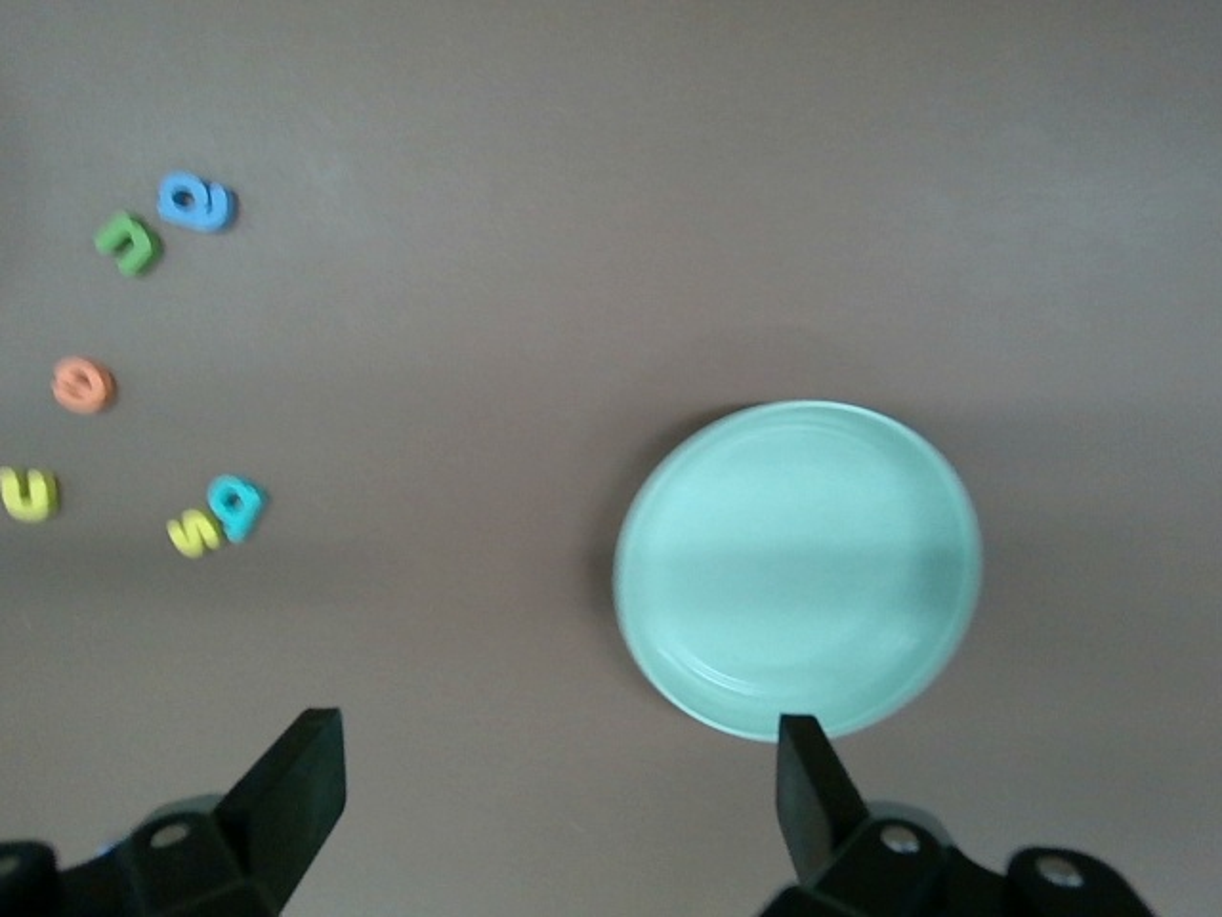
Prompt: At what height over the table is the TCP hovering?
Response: 10.0 inches.

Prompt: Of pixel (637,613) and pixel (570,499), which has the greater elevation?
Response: Pixel (637,613).

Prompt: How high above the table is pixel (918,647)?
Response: 0.7 inches.

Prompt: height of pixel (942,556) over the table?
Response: 0.6 inches.

